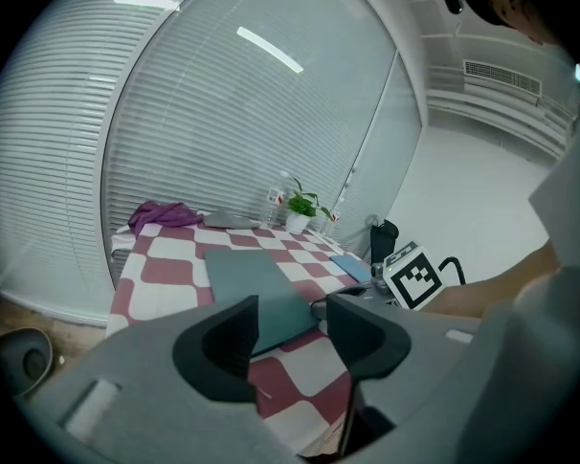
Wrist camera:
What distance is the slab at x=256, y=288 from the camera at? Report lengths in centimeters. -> 24.5
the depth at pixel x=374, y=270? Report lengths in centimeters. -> 21.0
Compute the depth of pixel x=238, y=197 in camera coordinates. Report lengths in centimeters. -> 56.1
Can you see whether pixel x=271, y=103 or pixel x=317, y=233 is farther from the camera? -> pixel x=317, y=233
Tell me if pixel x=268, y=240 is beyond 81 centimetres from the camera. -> no
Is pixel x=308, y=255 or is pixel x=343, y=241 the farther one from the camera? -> pixel x=343, y=241
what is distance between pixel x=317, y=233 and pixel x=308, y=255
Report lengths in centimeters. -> 32.0
